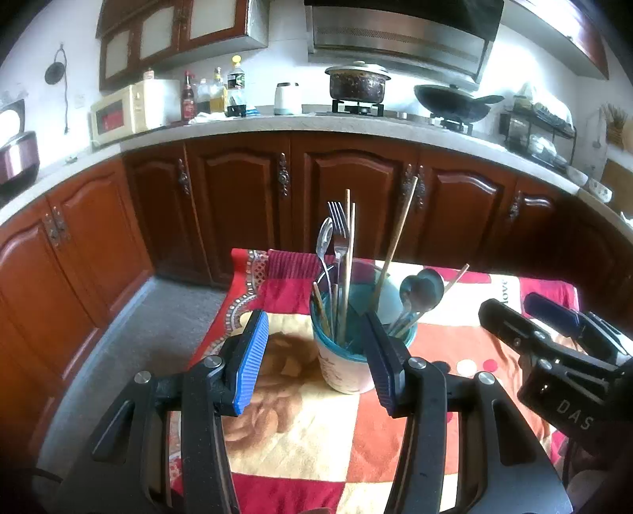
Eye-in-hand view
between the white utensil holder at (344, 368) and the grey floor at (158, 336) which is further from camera The grey floor.
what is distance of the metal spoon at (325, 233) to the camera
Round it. 0.24 m.
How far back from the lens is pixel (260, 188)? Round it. 0.80 m.
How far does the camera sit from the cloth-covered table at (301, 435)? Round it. 0.24 m.
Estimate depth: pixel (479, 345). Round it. 0.34 m.
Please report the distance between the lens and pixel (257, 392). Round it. 0.29 m.
